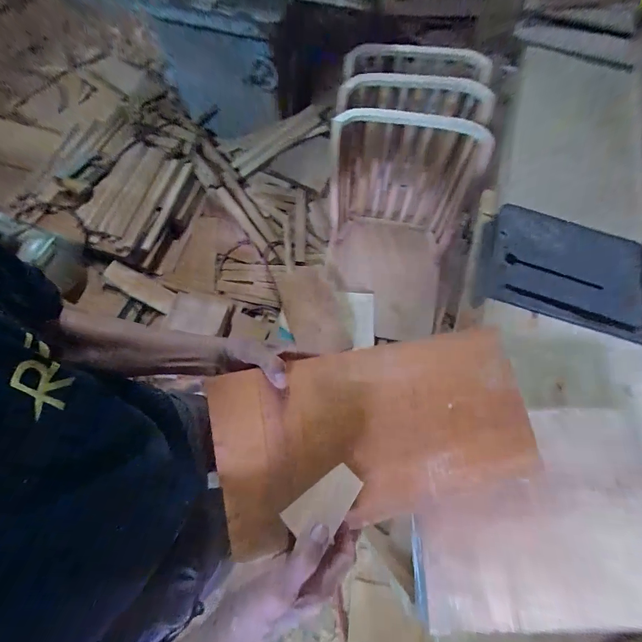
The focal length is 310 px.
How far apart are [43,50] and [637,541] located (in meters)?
3.058

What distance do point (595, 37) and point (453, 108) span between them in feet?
1.710

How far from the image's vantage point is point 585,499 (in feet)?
1.470

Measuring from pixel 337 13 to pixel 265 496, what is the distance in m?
1.333

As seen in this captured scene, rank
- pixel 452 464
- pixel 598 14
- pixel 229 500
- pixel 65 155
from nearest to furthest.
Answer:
pixel 229 500, pixel 452 464, pixel 598 14, pixel 65 155

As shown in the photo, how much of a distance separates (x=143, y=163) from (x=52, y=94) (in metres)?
1.120

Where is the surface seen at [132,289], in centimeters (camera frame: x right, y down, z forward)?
(-76.7, -12.9, 128.0)

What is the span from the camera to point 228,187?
1476 mm

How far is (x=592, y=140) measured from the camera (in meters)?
1.234

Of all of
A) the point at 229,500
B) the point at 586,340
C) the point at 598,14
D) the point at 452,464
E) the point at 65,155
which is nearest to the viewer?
the point at 229,500

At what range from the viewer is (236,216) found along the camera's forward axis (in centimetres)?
149.3

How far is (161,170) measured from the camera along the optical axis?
139.4 centimetres

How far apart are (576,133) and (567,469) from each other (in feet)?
4.507

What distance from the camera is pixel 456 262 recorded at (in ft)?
3.965

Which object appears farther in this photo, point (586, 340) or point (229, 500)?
point (586, 340)

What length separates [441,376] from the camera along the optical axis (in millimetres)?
413

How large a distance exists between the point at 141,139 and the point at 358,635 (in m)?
2.075

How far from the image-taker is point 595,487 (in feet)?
1.486

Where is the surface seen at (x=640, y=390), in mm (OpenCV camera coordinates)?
(589, 128, 580)

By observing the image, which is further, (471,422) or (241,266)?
(241,266)

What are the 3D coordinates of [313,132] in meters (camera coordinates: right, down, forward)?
(-0.033, -0.845, 1.409)

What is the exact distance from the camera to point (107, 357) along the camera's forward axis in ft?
1.305

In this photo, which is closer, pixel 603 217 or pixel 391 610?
pixel 391 610
